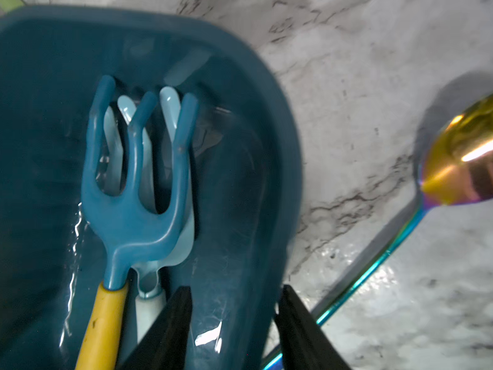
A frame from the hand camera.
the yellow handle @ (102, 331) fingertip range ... 4 in
